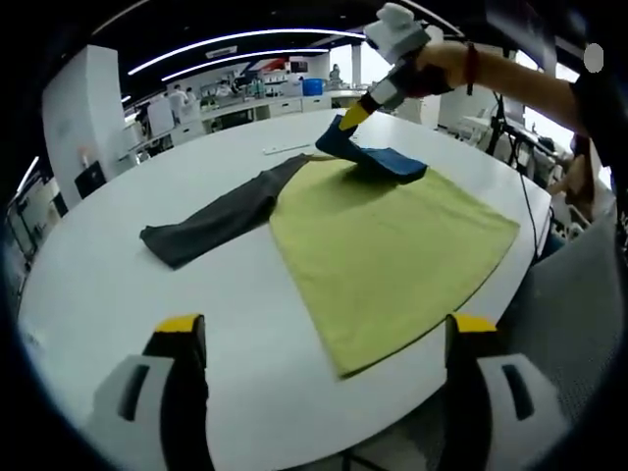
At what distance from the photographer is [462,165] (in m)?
0.46

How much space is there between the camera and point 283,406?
11.9 centimetres

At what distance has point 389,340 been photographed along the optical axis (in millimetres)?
161

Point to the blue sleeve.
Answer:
(378, 160)

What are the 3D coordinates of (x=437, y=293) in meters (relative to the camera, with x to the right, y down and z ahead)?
(0.123, 0.066, 0.191)

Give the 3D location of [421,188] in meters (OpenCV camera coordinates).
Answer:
(0.182, -0.081, 0.346)

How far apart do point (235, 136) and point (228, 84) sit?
18.873 ft

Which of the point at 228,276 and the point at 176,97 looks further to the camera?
the point at 176,97

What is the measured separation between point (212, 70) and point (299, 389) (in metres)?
6.94

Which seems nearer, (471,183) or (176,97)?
(471,183)

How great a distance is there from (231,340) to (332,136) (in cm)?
28.6

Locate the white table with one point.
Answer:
(108, 294)

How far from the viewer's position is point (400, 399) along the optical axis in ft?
0.39

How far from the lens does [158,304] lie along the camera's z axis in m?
0.18

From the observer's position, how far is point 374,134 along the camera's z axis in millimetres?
632

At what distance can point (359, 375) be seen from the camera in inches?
5.50

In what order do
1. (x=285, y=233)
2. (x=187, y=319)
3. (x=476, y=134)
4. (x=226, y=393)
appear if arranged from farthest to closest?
1. (x=476, y=134)
2. (x=285, y=233)
3. (x=226, y=393)
4. (x=187, y=319)

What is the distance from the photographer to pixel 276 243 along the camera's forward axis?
26.2 centimetres

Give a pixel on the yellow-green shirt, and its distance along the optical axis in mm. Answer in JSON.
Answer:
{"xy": [388, 250], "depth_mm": 241}

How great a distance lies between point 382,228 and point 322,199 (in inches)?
4.27
